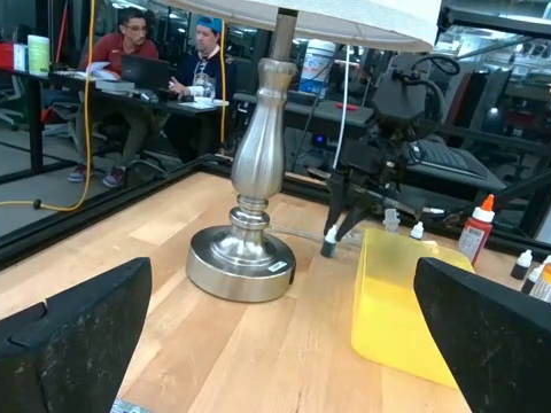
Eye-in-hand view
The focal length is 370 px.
- Between point x=10, y=174 and point x=181, y=335, which is nearer the lens?
- Point x=181, y=335.
- Between point x=219, y=91 and point x=311, y=358, which is nearer the lens?
- Point x=311, y=358.
- Between point x=494, y=39 and the table at x=184, y=333, which is nearer the lens?
- The table at x=184, y=333.
